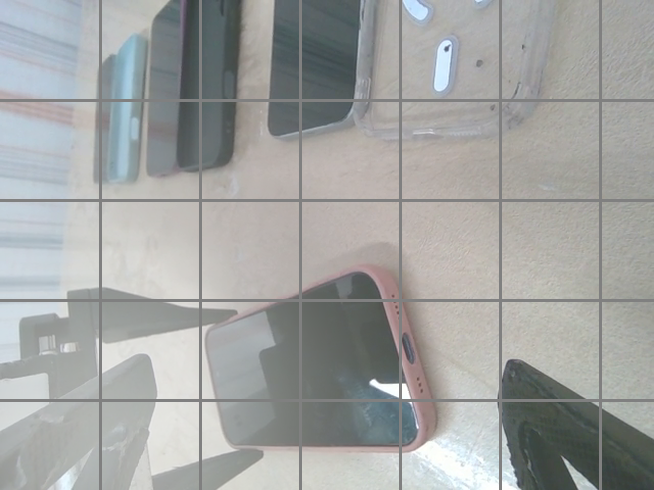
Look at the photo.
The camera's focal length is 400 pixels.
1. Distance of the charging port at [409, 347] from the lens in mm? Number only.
154
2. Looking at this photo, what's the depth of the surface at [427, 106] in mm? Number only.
161
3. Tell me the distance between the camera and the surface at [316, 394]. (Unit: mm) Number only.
186
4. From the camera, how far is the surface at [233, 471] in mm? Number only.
204
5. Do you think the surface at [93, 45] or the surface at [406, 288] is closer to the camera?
surface at [406, 288]
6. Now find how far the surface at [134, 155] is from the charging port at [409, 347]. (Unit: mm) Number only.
362
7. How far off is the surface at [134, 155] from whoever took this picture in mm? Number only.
406
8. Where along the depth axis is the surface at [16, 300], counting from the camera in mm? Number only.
683
